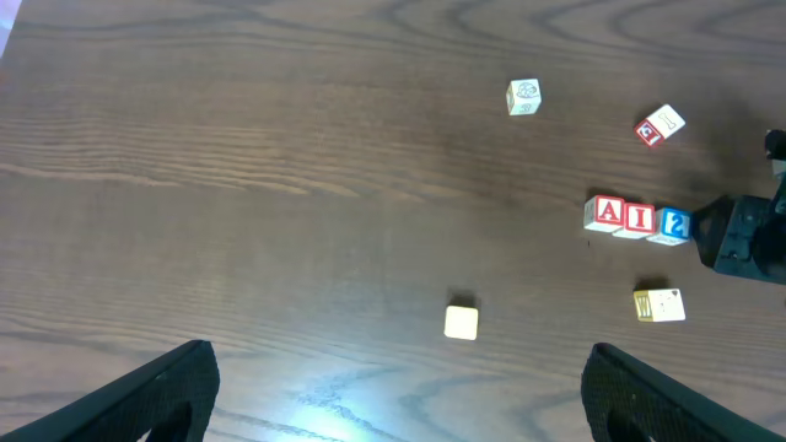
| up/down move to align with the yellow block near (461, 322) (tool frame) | down: 190mm |
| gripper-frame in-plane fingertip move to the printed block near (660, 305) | right: 257mm, down: 170mm |
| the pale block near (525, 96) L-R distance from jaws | right: 143mm |
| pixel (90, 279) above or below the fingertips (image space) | above |
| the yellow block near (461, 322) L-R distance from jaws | right: 64mm |
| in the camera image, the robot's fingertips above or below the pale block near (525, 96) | below |
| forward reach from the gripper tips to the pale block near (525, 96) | 390mm |
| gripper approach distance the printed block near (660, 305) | 239mm |
